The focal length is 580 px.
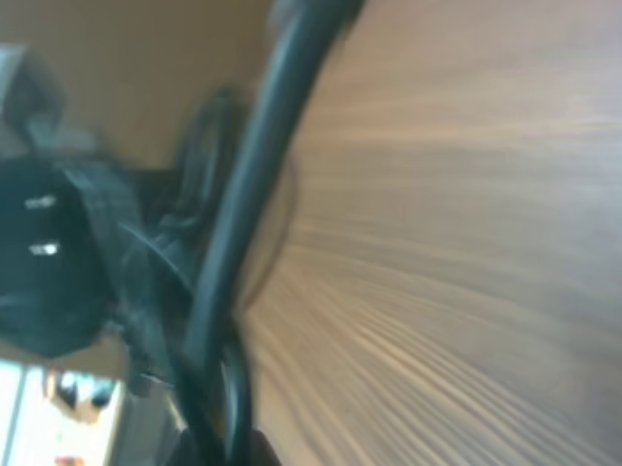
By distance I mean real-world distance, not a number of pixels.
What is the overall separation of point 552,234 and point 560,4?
0.13 m

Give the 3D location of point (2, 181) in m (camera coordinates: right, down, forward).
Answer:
(-0.118, -0.020, 0.207)

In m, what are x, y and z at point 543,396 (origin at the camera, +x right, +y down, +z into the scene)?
(0.106, 0.075, 0.281)

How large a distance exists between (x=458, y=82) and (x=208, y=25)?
0.57 metres

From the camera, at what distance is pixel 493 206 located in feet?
1.12

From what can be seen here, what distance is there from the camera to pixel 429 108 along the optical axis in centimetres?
41.9

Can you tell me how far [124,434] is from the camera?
7.293 ft

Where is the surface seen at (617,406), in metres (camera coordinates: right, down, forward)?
(0.122, 0.070, 0.249)

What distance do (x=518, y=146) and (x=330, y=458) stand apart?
255 mm

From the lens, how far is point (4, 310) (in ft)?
0.67

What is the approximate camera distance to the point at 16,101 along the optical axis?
0.25m

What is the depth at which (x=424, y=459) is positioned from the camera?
1.119ft

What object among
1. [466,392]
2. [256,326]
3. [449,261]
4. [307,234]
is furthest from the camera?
[256,326]

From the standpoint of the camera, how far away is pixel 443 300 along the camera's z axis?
35.9 centimetres

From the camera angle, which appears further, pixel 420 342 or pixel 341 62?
pixel 341 62

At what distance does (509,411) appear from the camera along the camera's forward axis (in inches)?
11.66

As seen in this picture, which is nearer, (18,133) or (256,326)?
(18,133)

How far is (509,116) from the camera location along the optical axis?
1.136 feet

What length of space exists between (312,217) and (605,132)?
0.30 m

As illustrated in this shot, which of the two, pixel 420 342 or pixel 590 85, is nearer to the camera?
pixel 590 85

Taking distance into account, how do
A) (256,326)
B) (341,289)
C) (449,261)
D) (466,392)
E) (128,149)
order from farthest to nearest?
(128,149)
(256,326)
(341,289)
(449,261)
(466,392)

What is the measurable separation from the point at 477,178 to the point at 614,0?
10.9 centimetres

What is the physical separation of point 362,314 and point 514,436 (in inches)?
6.38
